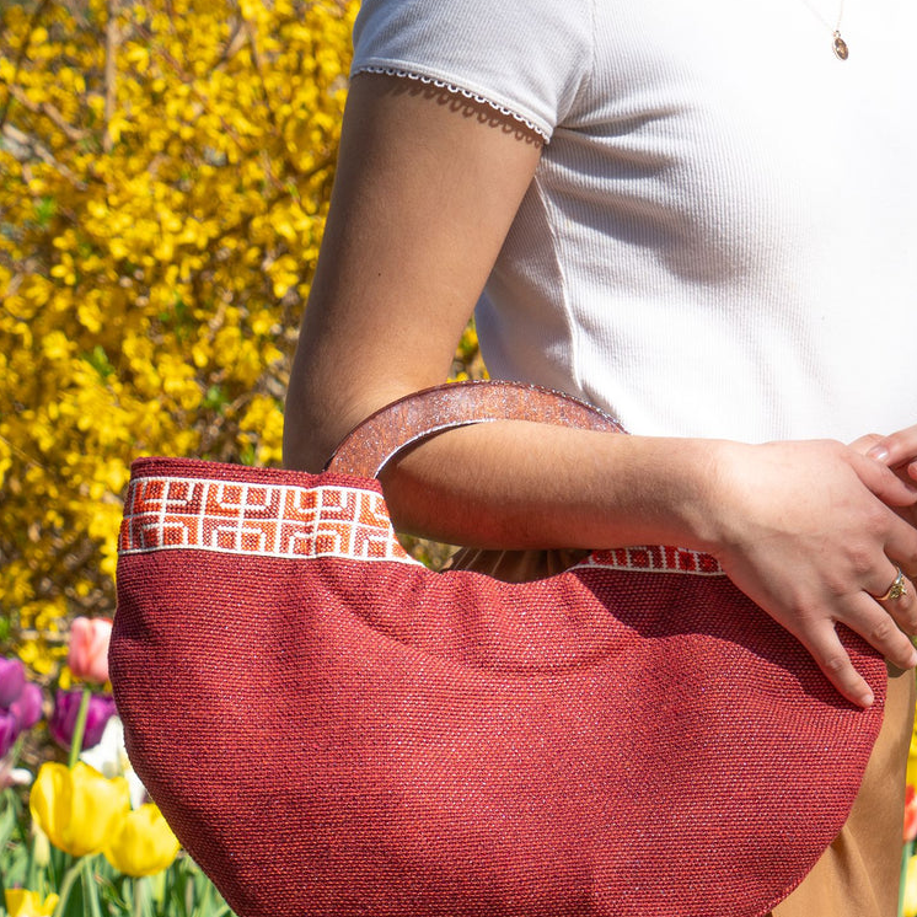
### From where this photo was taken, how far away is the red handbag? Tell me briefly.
From where the picture was taken, the red handbag is about 105.7 cm away.

